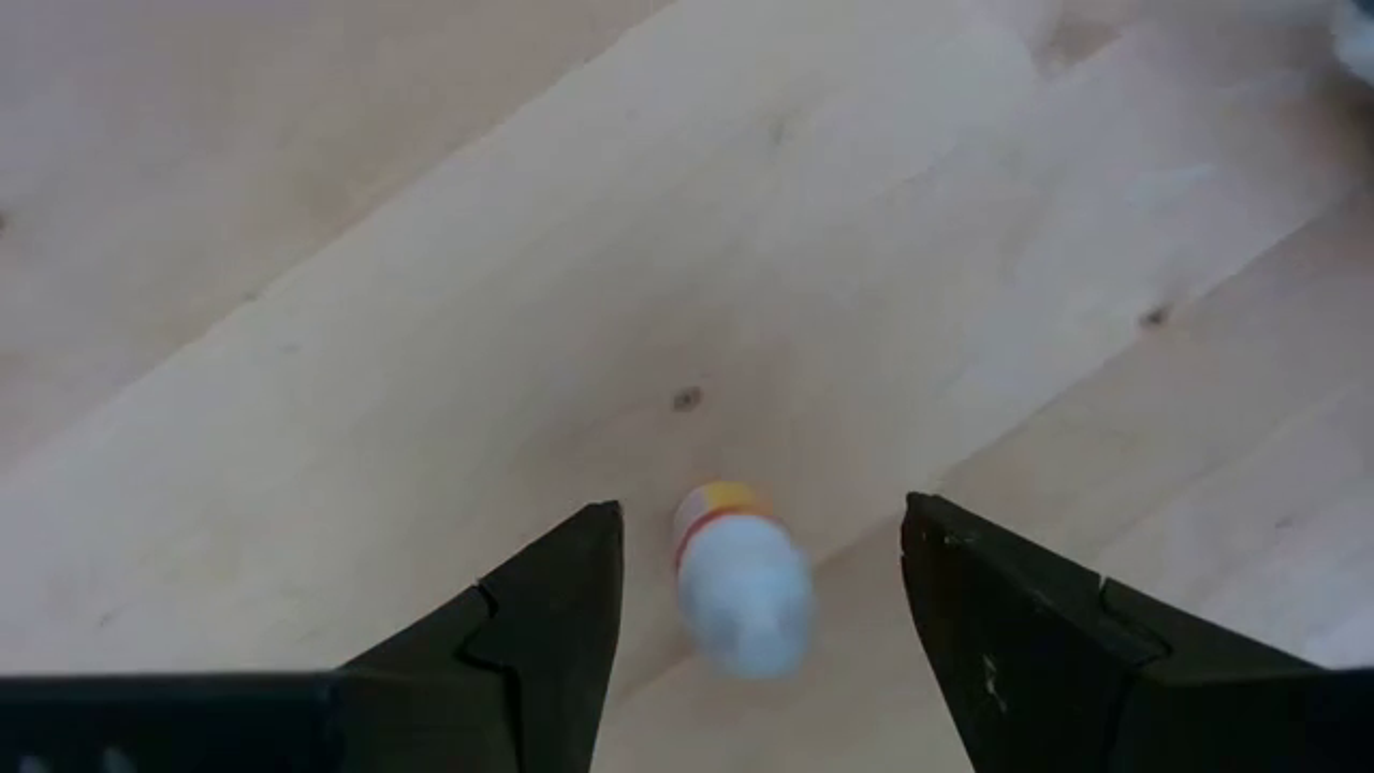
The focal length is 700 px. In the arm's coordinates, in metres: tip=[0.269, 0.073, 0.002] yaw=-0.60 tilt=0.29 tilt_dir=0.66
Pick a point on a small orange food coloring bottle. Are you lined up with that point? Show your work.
Small orange food coloring bottle: pixel (731, 578)
Where the gripper would land: (757, 515)
Gap right in the image ≈ -0.007 m
Gap up in the image ≈ -0.002 m
Image right, in the arm's axes = (cos(yaw), sin(yaw)) = (cos(-0.60), sin(-0.60)) = (0.825, -0.565)
Image up, in the arm's axes = (-sin(yaw), cos(yaw)) = (0.565, 0.825)
Move = gap right × image right + gap up × image up = -0.007 × (0.825, -0.565) + (-0.002) × (0.565, 0.825) = (-0.007, 0.002) m
Goal = tip + move = (0.269, 0.073) + (-0.007, 0.002) = (0.262, 0.075) m
Length of the move = √((-0.007)² + 0.002²) = 0.007 m
Lined up (within 0.02 m)? 0.007 < 0.02, so yes
